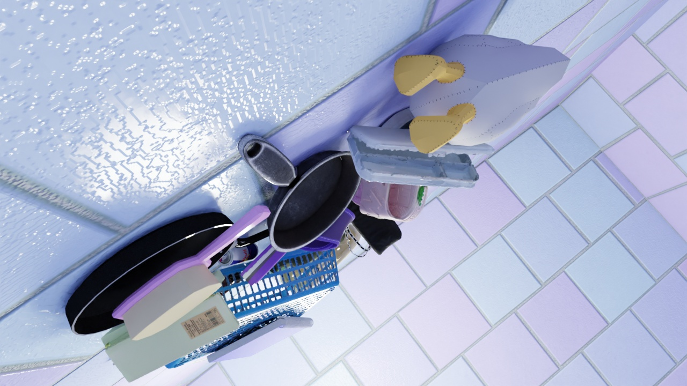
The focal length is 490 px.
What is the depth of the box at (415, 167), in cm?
72.9
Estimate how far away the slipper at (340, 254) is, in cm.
126.4
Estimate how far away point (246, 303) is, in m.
0.92
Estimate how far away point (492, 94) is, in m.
0.60
